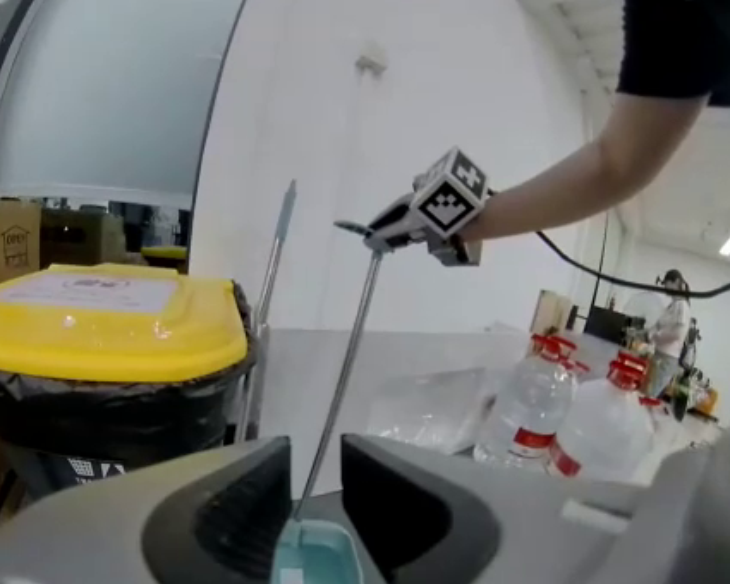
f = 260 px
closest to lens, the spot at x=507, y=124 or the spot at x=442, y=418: The spot at x=442, y=418
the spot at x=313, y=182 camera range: 0.58 metres
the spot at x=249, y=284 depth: 0.55 metres
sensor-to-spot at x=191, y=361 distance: 0.19 metres
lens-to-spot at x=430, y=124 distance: 0.72 metres
